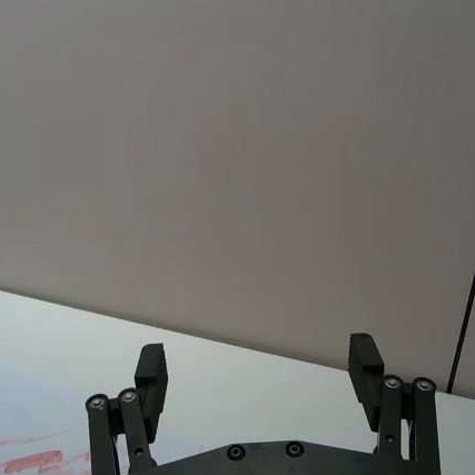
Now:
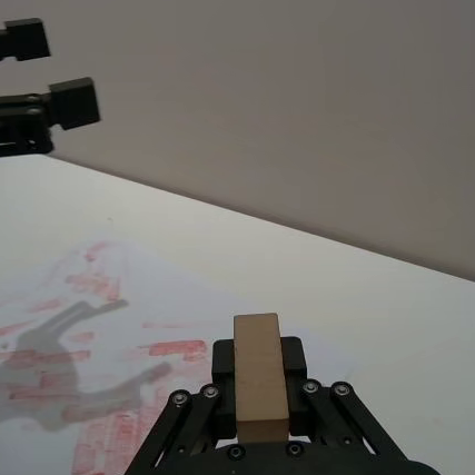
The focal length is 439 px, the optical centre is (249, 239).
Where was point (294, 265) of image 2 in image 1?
hidden
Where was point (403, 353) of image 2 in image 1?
[239, 436]
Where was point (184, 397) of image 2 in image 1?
on the gripper
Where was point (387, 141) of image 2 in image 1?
[225, 250]
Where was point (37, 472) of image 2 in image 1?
out of view
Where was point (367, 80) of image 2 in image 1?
[203, 203]
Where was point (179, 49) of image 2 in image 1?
[44, 176]
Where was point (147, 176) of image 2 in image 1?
[20, 286]
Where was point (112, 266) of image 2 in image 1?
out of view
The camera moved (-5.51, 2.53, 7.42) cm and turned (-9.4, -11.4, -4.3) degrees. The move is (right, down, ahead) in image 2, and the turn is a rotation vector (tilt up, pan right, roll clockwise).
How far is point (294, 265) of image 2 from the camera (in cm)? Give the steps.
Match in image 1: hidden, so can't triangulate
Estimated depth ≈ 41.0 cm
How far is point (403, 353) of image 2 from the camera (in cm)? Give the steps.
Match in image 1: (239, 436)
Lens distortion: small
Corrected for the turn = (239, 436) rotated by (9.4, 11.4, 4.3) degrees = (314, 358)
Disparity in x = 314 − 403 = -89 px
Pixels from centre = 314 − 249 = 65 px
Depth = (focal length × move right − pixels from centre × move ahead) / disparity = (439 × (-5.51) − 65 × 7.42) / (-89) = (-2418.89 − 482.3) / (-89) = -2901.19 / (-89) = 32.6 cm
